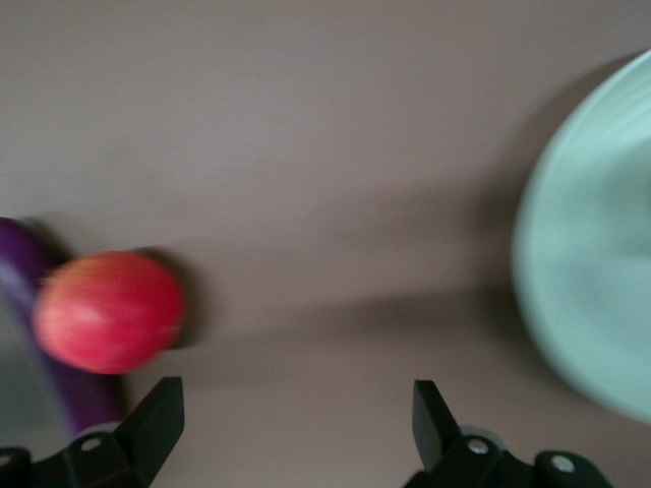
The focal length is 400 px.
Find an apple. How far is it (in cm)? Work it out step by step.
Location: (109, 307)
Edges: (94, 372), (122, 251)
Apparent size = sqrt((122 - 94)^2 + (372 - 251)^2) = 124 px
Real size ≈ 7.7 cm
Depth = focal length * real size / apparent size = 400 * 7.7 / 124 = 24.8 cm
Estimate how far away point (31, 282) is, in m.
0.266
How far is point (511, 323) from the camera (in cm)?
25.8
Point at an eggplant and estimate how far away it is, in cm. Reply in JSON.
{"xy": [92, 399], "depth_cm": 28.8}
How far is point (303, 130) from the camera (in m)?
0.252
